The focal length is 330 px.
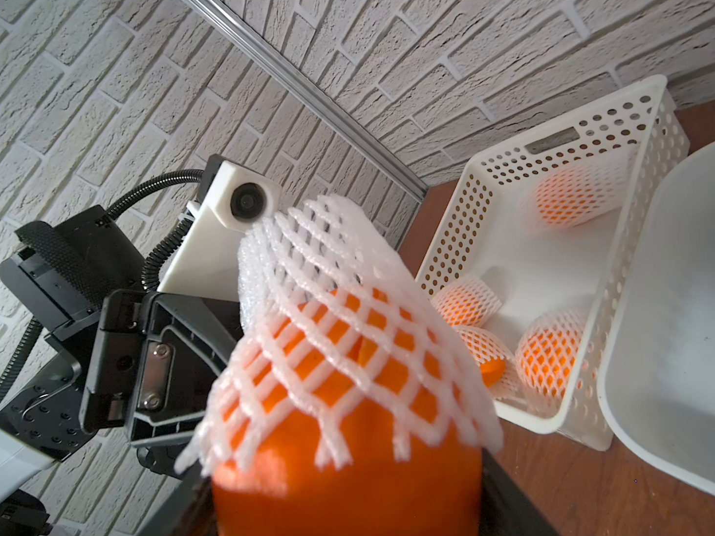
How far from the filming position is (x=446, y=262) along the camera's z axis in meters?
0.511

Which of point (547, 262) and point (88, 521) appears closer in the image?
point (547, 262)

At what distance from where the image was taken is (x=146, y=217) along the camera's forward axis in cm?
62.1

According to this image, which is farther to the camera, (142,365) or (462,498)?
(142,365)

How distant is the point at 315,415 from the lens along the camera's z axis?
2.49 inches

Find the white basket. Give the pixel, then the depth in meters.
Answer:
(554, 425), 0.243 meters

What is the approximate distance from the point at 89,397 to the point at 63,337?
0.067m

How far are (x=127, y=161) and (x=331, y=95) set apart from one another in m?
0.434

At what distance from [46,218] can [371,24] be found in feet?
2.080

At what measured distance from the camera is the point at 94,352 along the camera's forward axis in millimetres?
156

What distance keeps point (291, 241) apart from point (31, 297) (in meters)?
0.203

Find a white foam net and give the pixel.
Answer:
(341,323)

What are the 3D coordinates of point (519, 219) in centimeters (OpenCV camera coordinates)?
(23.5, -6.6, 48.8)

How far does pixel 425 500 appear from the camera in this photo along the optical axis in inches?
2.46

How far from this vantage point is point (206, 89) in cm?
66.2

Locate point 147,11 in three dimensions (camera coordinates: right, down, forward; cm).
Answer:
(-40.5, -46.1, 61.9)

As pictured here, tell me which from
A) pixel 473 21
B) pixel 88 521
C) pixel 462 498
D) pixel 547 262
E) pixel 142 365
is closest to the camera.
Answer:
pixel 462 498

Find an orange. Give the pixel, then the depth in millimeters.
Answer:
(341, 485), 60 millimeters

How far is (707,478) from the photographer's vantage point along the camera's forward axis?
0.185m

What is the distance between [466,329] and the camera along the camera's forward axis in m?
0.397
